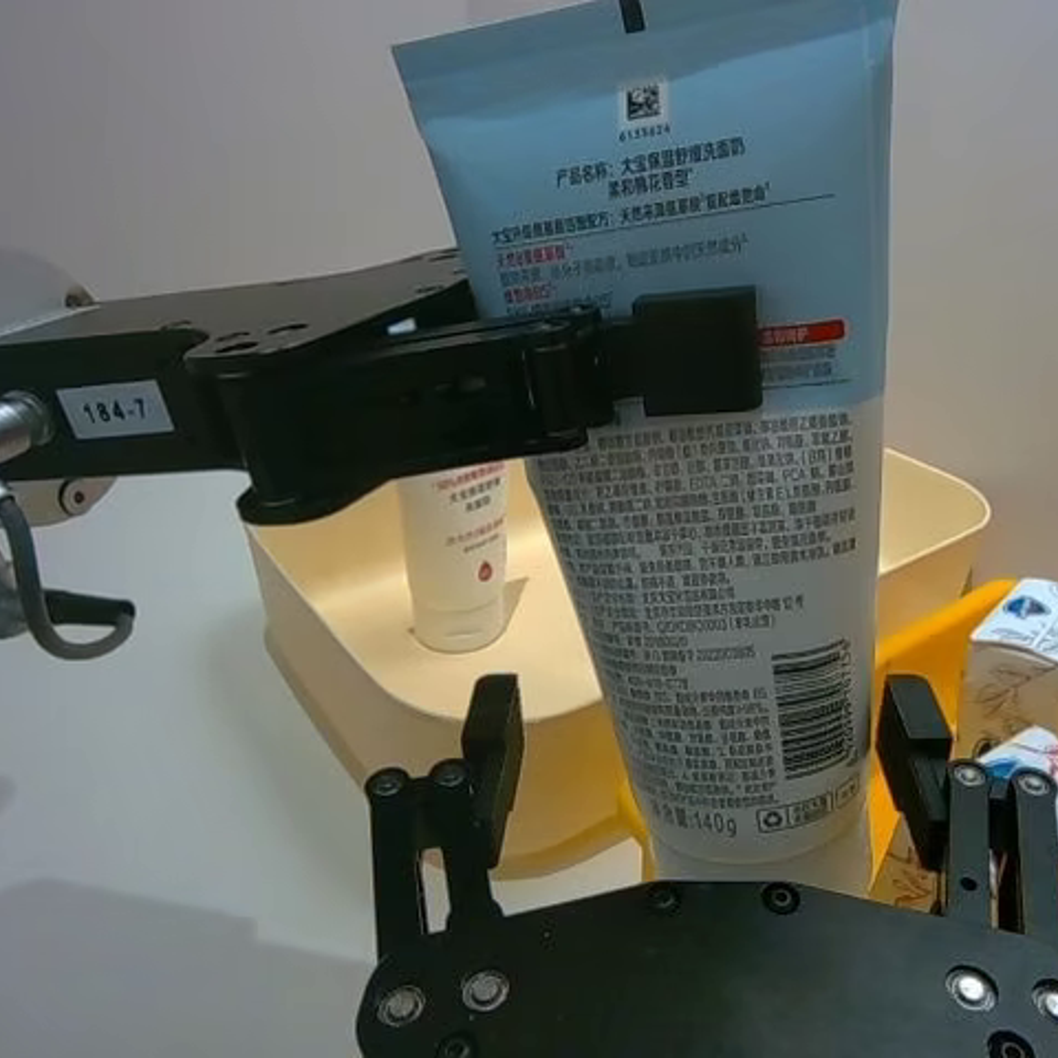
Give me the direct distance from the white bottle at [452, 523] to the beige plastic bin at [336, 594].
115 mm.

